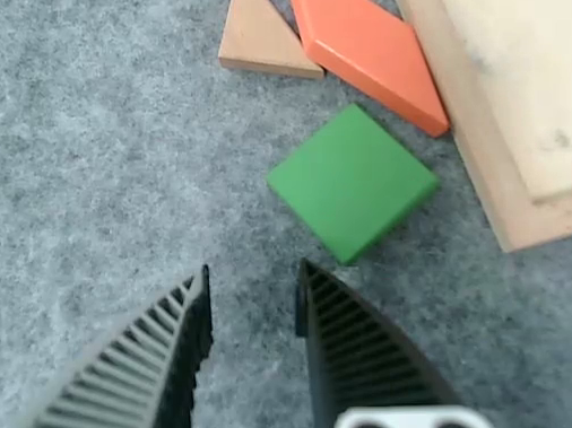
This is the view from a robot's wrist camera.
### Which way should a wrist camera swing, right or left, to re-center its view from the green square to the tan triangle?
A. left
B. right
A. left

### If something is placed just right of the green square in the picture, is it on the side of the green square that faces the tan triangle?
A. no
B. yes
A. no

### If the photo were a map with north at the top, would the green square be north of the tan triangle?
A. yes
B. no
B. no

